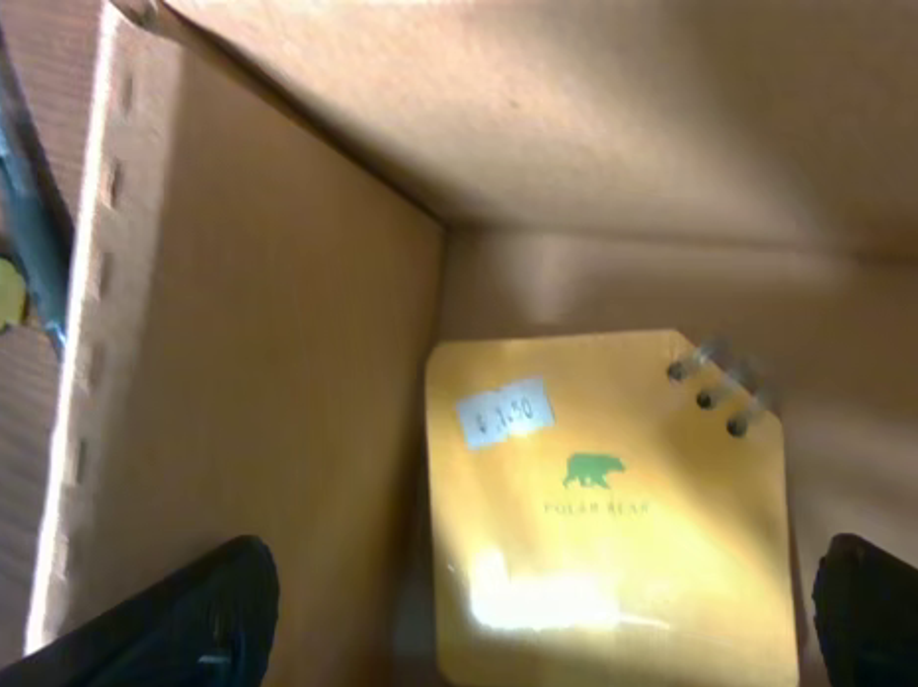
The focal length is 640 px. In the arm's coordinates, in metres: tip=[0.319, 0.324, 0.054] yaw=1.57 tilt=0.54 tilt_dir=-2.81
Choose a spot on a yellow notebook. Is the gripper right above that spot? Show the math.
Yellow notebook: at (614, 583)
Where the gripper would land: (579, 527)
Gap right in the image: about 0.008 m
Gap up in the image: about -0.012 m
Image right, in the arm's axes = (cos(yaw), sin(yaw)) = (cos(1.57), sin(1.57)) = (0.001, 1.000)
Image up, in the arm's axes = (-sin(yaw), cos(yaw)) = (-1.000, 0.001)
Move = gap right * image right + gap up * image up = 0.008 * (0.001, 1.000) + (-0.012) * (-1.000, 0.001) = (0.012, 0.008) m
New position = tip + move = (0.319, 0.324) + (0.012, 0.008) = (0.331, 0.332) m
Length of the move = sqrt(0.012^2 + 0.008^2) = 0.014 m
Lined up (within 0.02 m)? 0.014 < 0.02, so yes
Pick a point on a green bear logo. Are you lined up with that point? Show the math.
Green bear logo: at (589, 464)
Where the gripper would land: (579, 527)
Gap right in the image: about 0.002 m
Gap up in the image: about 0.014 m
Image right, in the arm's axes = (cos(yaw), sin(yaw)) = (cos(1.57), sin(1.57)) = (0.001, 1.000)
Image up, in the arm's axes = (-sin(yaw), cos(yaw)) = (-1.000, 0.001)
Move = gap right * image right + gap up * image up = 0.002 * (0.001, 1.000) + 0.014 * (-1.000, 0.001) = (-0.014, 0.002) m
New position = tip + move = (0.319, 0.324) + (-0.014, 0.002) = (0.305, 0.326) m
Length of the move = sqrt((-0.014)^2 + 0.002^2) = 0.014 m
Lined up (within 0.02 m)? 0.014 < 0.02, so yes
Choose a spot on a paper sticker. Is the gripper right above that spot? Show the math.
Paper sticker: at (506, 413)
Where the gripper would land: (579, 527)
Gap right in the image: about -0.017 m
Gap up in the image: about 0.025 m
Image right, in the arm's axes = (cos(yaw), sin(yaw)) = (cos(1.57), sin(1.57)) = (0.001, 1.000)
Image up, in the arm's axes = (-sin(yaw), cos(yaw)) = (-1.000, 0.001)
Move = gap right * image right + gap up * image up = -0.017 * (0.001, 1.000) + 0.025 * (-1.000, 0.001) = (-0.025, -0.017) m
New position = tip + move = (0.319, 0.324) + (-0.025, -0.017) = (0.294, 0.307) m
Length of the move = sqrt((-0.025)^2 + (-0.017)^2) = 0.030 m
Lined up (within 0.02 m)? 0.030 >= 0.02, so no
